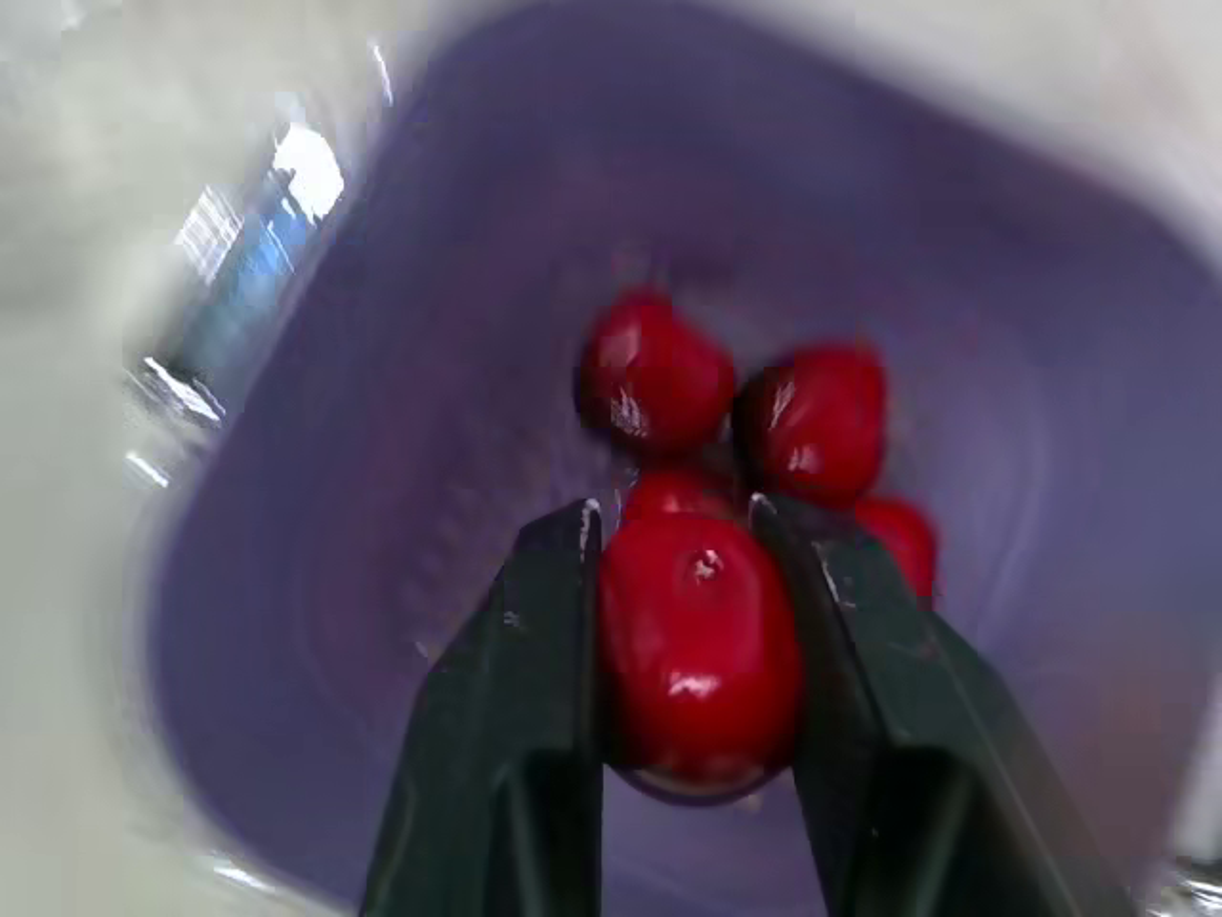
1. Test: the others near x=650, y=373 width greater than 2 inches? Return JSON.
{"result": false}
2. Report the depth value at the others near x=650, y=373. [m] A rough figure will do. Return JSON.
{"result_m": 0.14}
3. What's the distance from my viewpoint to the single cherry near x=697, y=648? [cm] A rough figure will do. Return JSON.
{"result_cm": 7}
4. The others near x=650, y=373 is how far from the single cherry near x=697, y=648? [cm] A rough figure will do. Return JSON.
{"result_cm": 8}
